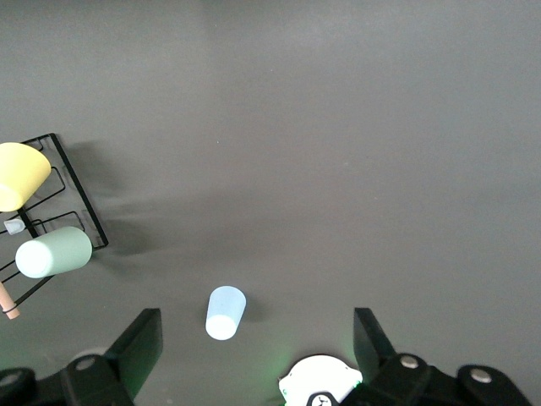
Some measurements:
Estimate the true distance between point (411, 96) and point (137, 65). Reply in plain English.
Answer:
Straight-line distance, point (411, 96) to point (137, 65): 45.2cm.
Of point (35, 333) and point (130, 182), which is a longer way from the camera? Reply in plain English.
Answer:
Between point (35, 333) and point (130, 182), the object deeper in the scene is point (35, 333).
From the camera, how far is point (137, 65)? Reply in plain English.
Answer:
From where the picture was taken, point (137, 65) is about 52.9cm away.
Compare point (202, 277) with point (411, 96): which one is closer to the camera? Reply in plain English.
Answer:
Between point (411, 96) and point (202, 277), the nearer to the camera turns out to be point (411, 96).
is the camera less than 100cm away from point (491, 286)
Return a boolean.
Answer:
True
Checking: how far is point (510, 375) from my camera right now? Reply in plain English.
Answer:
From the viewpoint of this photo, point (510, 375) is 73.7cm away.
